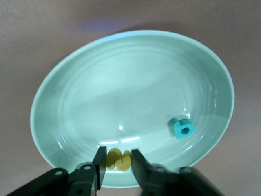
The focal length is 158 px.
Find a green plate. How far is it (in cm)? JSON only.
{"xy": [135, 81], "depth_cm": 15.1}
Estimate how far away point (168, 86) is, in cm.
16.0
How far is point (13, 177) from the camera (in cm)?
20.8
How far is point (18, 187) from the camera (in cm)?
22.1
